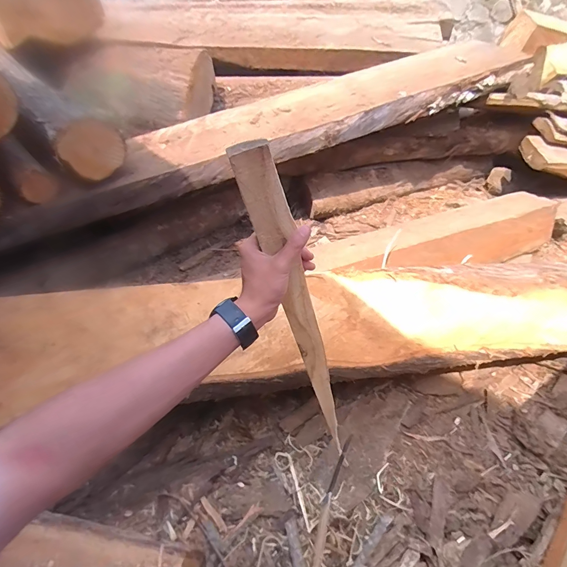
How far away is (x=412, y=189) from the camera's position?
5.827 ft

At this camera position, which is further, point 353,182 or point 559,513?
point 353,182

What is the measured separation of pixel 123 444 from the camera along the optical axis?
0.345 meters

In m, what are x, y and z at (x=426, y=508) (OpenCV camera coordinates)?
(0.338, 0.529, 0.795)

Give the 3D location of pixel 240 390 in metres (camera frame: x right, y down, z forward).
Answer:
(-0.102, 0.257, 0.824)

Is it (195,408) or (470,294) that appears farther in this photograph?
(195,408)

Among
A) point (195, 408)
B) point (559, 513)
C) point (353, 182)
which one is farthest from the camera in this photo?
point (353, 182)

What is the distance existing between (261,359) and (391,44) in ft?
5.497

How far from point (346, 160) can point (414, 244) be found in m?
0.627

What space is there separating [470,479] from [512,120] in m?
1.557

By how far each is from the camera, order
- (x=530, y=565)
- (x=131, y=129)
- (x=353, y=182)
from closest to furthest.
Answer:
(x=530, y=565) → (x=131, y=129) → (x=353, y=182)

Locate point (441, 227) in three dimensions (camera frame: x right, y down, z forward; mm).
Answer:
(597, -210, 1289)

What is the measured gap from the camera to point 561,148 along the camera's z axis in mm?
1438

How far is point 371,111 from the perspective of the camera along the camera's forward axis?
1269 millimetres

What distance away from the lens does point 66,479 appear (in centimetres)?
31.3

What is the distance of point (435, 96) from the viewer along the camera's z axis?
1.346 metres

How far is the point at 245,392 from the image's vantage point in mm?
831

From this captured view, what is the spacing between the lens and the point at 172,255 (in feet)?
4.792

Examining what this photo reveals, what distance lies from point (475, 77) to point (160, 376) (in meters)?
1.632

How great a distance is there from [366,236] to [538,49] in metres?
1.872

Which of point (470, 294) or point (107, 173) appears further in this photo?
point (107, 173)

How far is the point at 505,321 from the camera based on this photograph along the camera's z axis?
89.5 centimetres

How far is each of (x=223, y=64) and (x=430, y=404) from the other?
1.857 meters
